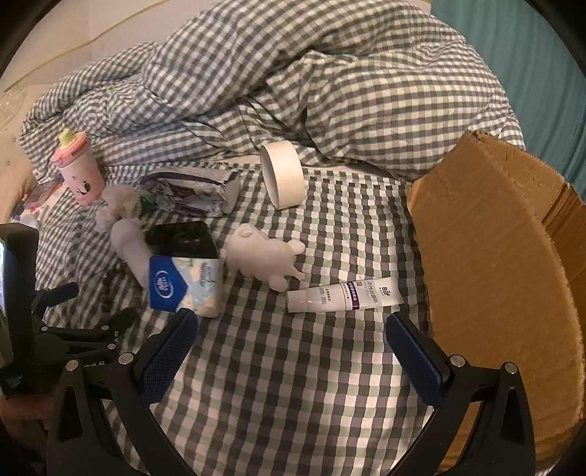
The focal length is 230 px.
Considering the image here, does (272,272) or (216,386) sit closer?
(216,386)

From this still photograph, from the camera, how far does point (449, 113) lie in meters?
0.215

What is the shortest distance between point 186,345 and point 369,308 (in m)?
0.164

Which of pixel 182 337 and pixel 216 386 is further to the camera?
pixel 216 386

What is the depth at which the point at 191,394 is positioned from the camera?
0.483 ft

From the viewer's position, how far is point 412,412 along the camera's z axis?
0.134 meters

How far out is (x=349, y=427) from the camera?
13.6cm

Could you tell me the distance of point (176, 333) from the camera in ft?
0.268

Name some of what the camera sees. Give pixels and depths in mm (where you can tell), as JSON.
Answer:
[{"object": "white tube", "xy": [344, 294], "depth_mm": 198}, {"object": "cream padded headboard", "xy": [11, 121]}, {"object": "pale wall", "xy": [73, 22]}, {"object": "grey-and-white checked sheet", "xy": [293, 366], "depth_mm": 167}, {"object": "duvet", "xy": [329, 73], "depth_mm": 226}, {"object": "teal curtain", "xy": [530, 55]}]

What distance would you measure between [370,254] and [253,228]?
0.417ft

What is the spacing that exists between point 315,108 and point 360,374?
0.308m

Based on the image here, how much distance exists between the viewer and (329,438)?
13.1 centimetres

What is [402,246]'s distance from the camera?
0.235 metres

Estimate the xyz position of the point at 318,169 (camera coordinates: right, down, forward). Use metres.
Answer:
(0.039, -0.116, 0.332)

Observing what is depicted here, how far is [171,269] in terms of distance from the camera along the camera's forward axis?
0.183 meters

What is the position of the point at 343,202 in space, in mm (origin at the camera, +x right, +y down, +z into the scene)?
(67, -57, 290)

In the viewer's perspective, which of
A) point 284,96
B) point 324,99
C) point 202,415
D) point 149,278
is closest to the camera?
point 202,415

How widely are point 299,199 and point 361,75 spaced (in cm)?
18.7
